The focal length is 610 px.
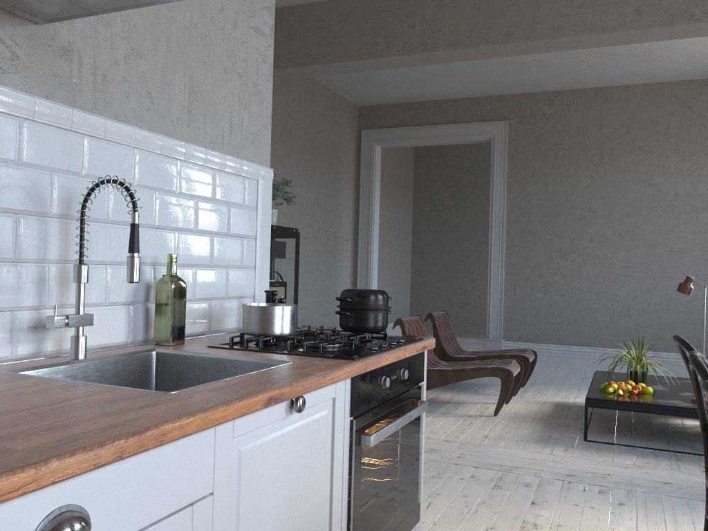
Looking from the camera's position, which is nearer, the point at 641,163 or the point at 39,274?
the point at 39,274

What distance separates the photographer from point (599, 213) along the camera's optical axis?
7.06 m

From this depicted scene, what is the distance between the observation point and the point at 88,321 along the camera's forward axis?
1.58 metres

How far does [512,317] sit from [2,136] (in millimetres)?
6522

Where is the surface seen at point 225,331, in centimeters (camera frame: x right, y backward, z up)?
(-58, -229, -25)

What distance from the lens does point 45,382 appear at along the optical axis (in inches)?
49.2

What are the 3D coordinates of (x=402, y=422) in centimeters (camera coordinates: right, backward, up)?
(7, -193, -50)

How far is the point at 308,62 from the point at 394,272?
501 cm

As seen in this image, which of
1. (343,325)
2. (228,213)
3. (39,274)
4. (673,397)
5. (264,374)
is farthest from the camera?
(673,397)

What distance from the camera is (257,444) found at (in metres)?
1.26

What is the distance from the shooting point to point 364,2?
16.0 ft

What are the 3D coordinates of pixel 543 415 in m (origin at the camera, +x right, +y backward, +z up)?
(1.28, -4.82, -1.18)

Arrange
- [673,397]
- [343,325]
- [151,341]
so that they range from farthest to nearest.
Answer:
[673,397] → [343,325] → [151,341]

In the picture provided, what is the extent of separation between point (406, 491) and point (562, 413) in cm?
318

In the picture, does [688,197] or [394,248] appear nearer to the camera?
[688,197]

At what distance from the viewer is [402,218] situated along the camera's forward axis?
9972 mm

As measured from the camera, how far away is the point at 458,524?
268cm

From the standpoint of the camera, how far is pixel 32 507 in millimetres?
772

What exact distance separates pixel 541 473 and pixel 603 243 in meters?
4.25

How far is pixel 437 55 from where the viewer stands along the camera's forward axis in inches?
186

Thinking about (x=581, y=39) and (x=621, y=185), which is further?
(x=621, y=185)

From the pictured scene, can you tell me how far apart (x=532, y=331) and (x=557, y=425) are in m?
2.88

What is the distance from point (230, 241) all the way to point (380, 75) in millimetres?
5064
